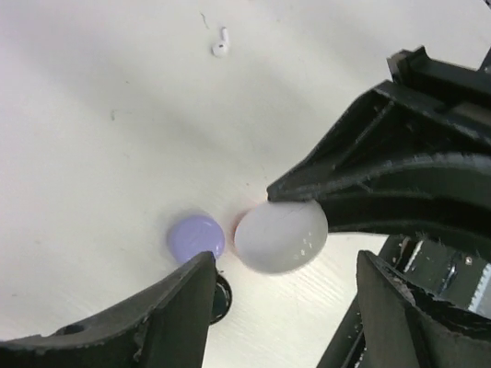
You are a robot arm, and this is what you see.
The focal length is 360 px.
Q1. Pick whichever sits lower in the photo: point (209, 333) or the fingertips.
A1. point (209, 333)

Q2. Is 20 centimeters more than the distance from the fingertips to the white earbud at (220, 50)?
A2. no

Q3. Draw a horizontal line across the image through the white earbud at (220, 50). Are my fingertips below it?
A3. yes

